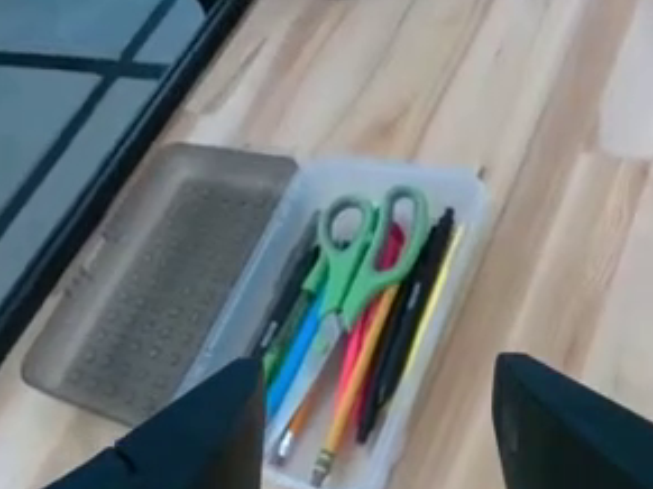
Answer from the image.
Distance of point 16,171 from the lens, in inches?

89.9 inches

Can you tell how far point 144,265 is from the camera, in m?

0.548 meters

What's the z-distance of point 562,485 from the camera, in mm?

81 millimeters

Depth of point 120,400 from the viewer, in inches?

19.0 inches

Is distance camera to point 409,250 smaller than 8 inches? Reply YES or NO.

NO

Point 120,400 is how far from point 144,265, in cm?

11.0 centimeters

